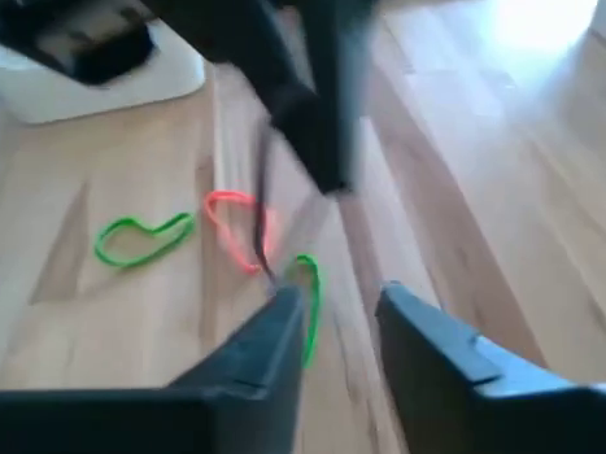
- pixel x=140, y=18 or pixel x=484, y=245 nearer camera: Pixel x=140, y=18.
- larger camera distance pixel x=591, y=21 or pixel x=232, y=378: Pixel x=591, y=21.
- distance between pixel x=232, y=378 and pixel x=508, y=68: 0.408 metres.
- pixel x=508, y=68 z distance from camera: 0.378 metres.
- depth at pixel x=299, y=175: 0.320 metres.
- spatial distance pixel x=256, y=276 to pixel x=591, y=21: 0.399 metres.
